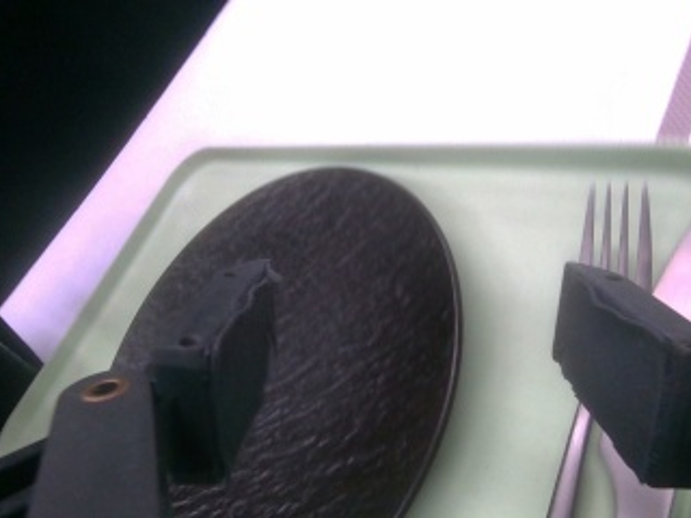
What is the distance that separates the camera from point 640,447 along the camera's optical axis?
0.071 metres

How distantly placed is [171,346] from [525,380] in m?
0.129

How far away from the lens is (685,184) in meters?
0.158

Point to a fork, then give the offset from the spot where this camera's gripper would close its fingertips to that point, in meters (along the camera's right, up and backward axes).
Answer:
(646, 247), offset (0.089, 0.013, -0.045)

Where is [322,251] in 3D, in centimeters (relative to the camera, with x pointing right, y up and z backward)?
(-1.1, 0.4, -23.3)

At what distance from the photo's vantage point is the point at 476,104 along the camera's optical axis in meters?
0.246

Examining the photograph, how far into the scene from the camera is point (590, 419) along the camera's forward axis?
0.140 m

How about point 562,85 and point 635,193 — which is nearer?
point 635,193

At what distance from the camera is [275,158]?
32.1 centimetres

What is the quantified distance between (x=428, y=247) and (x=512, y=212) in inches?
1.66

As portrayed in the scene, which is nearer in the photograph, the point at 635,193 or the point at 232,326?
the point at 232,326

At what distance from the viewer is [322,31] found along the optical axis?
389 mm

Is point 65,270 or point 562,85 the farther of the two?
point 65,270

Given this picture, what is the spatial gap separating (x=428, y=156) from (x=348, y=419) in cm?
13.2

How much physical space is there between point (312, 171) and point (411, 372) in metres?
0.130

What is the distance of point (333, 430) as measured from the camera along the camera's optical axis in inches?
7.23

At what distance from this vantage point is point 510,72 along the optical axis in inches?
9.57

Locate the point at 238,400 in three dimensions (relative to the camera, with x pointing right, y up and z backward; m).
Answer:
(-0.018, -0.024, -0.079)
